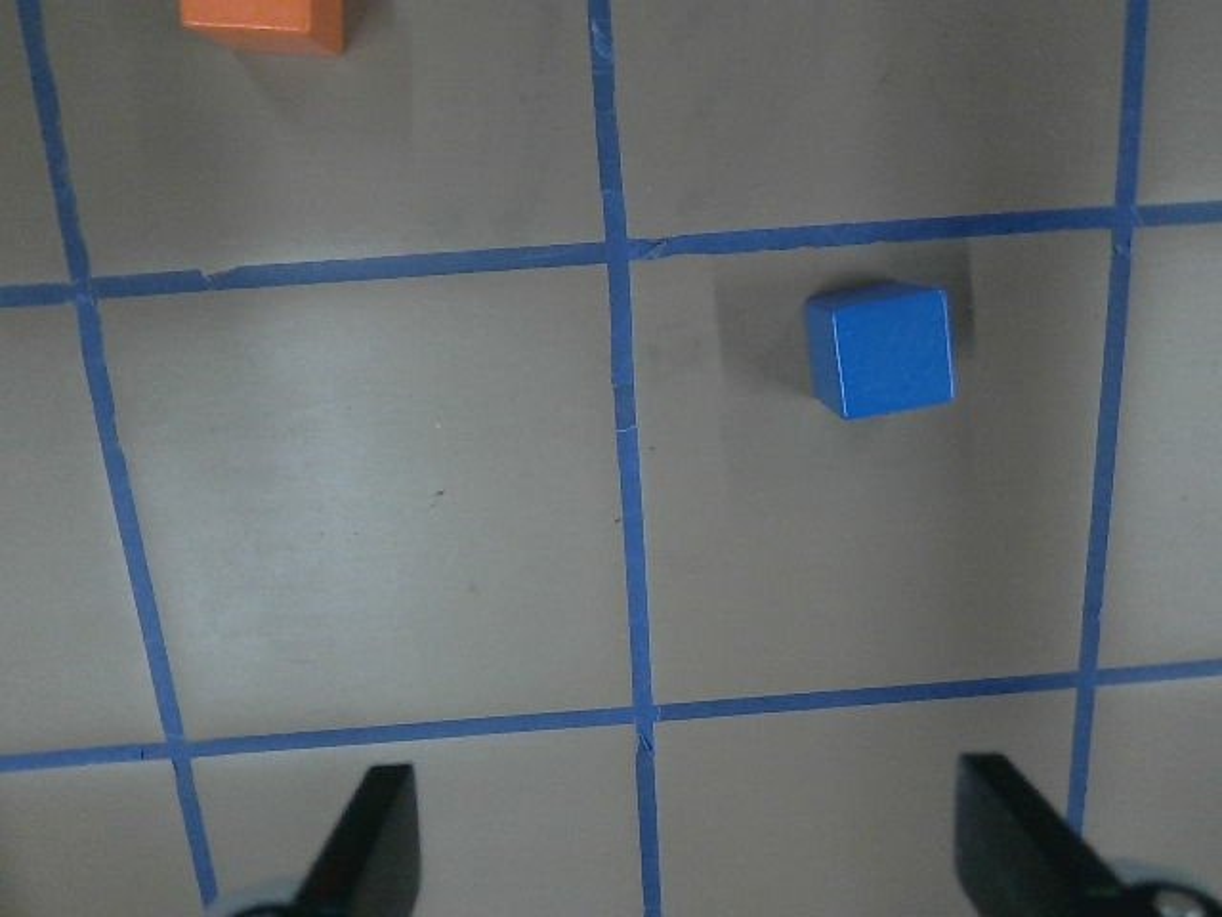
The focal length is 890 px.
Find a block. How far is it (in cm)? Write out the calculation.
Location: (875, 339)
Edge pixels: (810, 360), (950, 340)
Apparent size = sqrt((950 - 810)^2 + (360 - 340)^2) = 141 px
True size: about 6.3 cm
Depth = focal length * true size / apparent size = 890 * 6.3 / 141 = 39.8 cm
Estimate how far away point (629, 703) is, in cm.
46.9
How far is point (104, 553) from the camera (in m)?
0.437
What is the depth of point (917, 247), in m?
0.415
